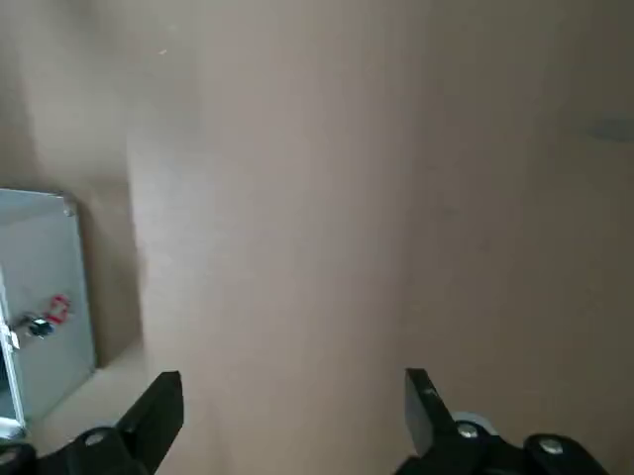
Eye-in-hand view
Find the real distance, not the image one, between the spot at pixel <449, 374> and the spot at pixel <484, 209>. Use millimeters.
Approx. 200 millimeters.
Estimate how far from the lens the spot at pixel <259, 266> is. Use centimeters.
Approx. 44.6 centimeters.
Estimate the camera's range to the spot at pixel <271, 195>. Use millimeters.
Approx. 419 millimeters.
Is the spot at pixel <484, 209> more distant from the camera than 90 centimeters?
No.
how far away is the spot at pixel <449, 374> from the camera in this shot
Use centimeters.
Approx. 45.0 centimeters.
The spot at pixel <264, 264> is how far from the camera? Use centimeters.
Approx. 44.5 centimeters.
